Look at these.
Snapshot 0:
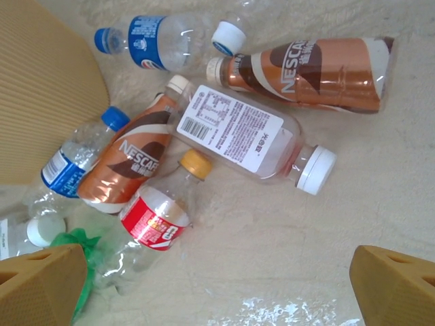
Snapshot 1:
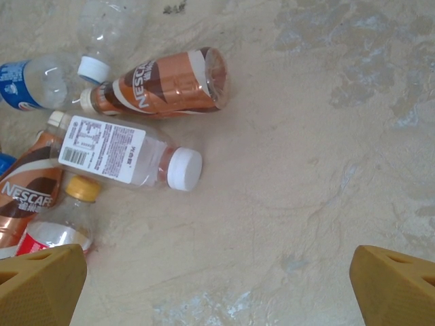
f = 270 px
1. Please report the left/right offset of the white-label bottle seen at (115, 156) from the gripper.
9.9 cm to the left
